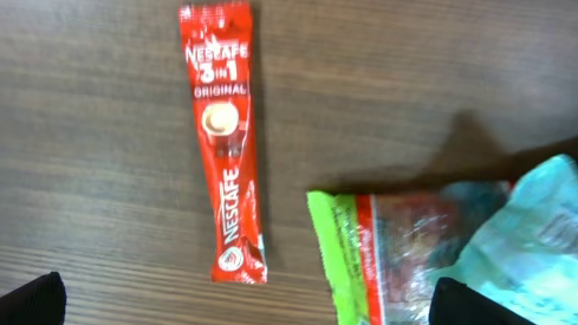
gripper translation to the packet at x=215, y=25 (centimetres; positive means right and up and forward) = (-1, +5, +11)
